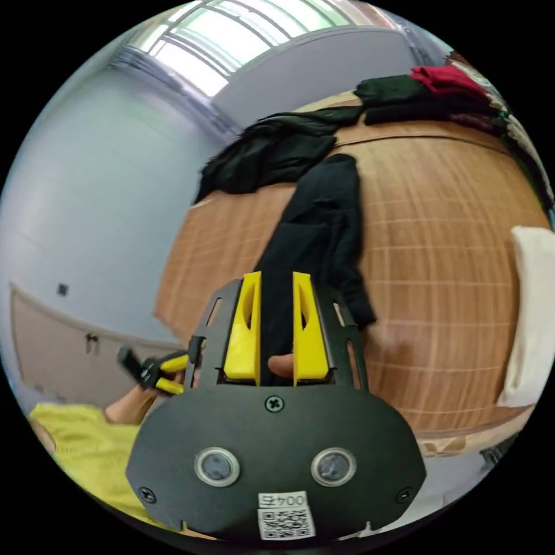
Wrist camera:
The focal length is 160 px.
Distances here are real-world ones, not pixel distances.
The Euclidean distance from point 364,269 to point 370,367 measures 0.174 meters.
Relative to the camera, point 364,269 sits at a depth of 0.282 meters.
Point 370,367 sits 0.205 meters from the camera.
